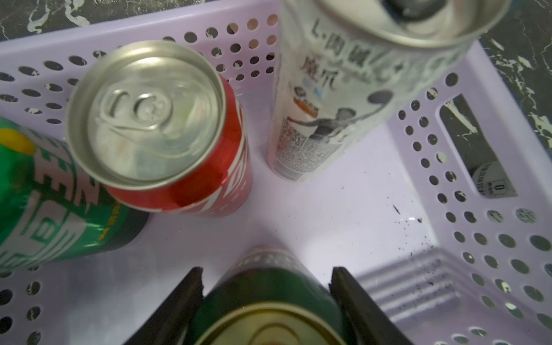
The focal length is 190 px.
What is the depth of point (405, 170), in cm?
18.7
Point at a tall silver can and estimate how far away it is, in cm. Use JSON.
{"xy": [343, 98], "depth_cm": 5.8}
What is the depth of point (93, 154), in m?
0.065
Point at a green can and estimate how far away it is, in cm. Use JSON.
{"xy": [44, 202], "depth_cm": 8.2}
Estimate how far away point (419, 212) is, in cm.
17.9
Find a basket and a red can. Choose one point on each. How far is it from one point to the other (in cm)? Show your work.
Basket: pixel (478, 238), depth: about 14.4 cm
Red can: pixel (166, 134), depth: about 6.7 cm
Difference in the image plane: about 20.0 cm
Depth difference = 14.4 - 6.7 = 7.7 cm
Total distance = sqrt(difference in the image plane^2 + depth difference^2) = sqrt(20.0^2 + 7.7^2) = 21.4 cm
